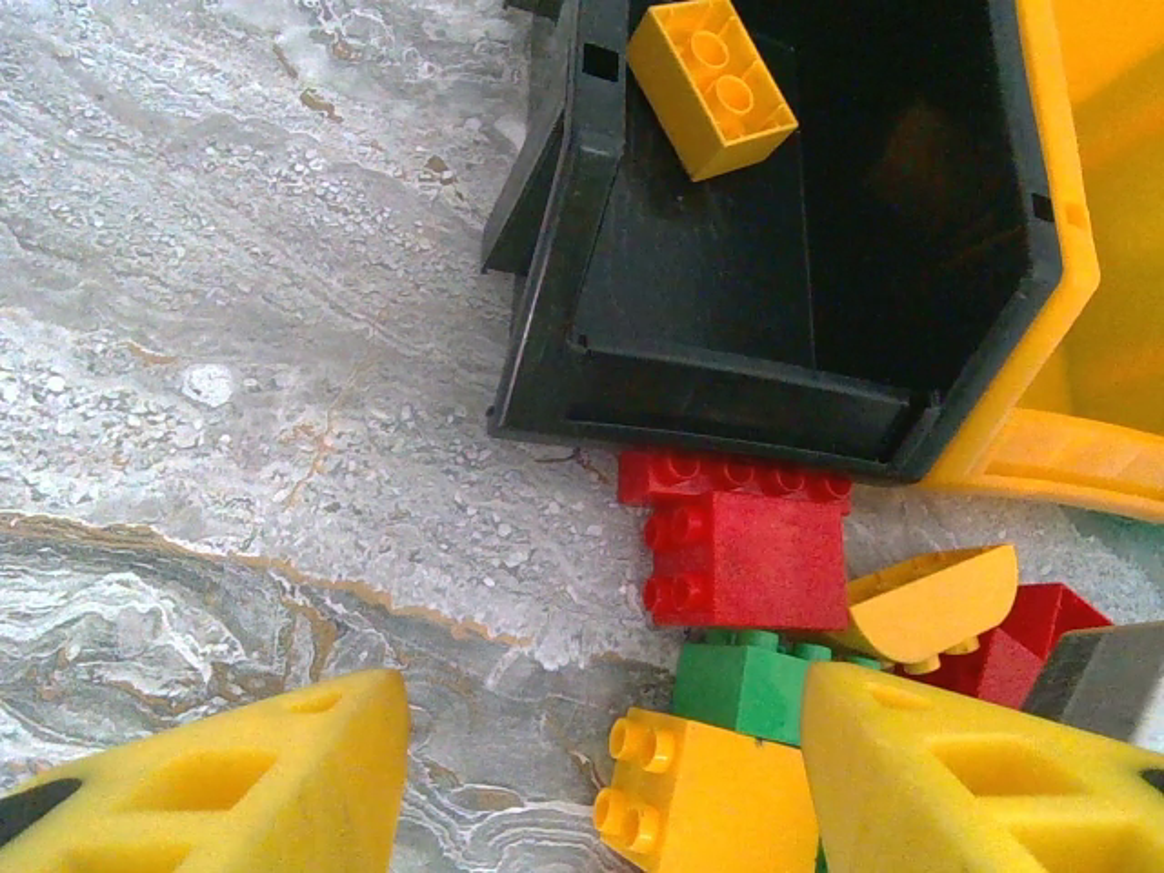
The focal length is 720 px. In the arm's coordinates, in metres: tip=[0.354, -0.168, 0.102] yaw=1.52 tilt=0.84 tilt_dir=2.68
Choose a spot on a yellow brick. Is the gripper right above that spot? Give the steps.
Yellow brick: at (710, 82)
Going straight down, the gripper lands at: (456, 685)
Gap right in the picture ≈ 0.063 m
Gap up in the picture ≈ 0.176 m
Picture right, in the arm's axes = (cos(yaw), sin(yaw)) = (cos(1.52), sin(1.52)) = (0.051, 0.999)
Picture up, in the arm's axes = (-sin(yaw), cos(yaw)) = (-0.999, 0.051)
Move = gap right * picture right + gap up * picture up = 0.063 * (0.051, 0.999) + 0.176 * (-0.999, 0.051) = (-0.173, 0.072) m
New position = tip + move = (0.354, -0.168) + (-0.173, 0.072) = (0.181, -0.096) m
Distance to move = sqrt((-0.173)^2 + 0.072^2) = 0.187 m
Lined up (within 0.02 m)? 0.187 >= 0.02, so no
